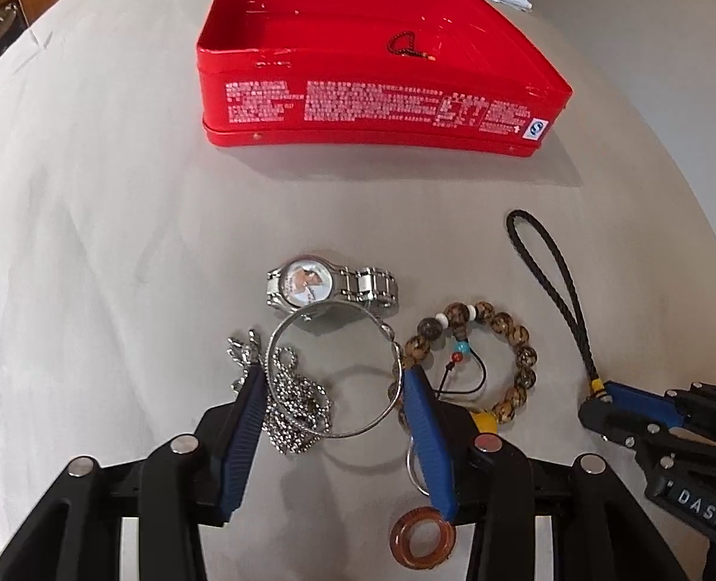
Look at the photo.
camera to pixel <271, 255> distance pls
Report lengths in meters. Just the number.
0.176
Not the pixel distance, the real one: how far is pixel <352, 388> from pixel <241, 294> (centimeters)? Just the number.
6.7
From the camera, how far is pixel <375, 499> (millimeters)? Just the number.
136
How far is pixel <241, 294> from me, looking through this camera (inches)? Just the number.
6.5
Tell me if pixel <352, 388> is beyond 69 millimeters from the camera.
Yes
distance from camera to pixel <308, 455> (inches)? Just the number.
5.5
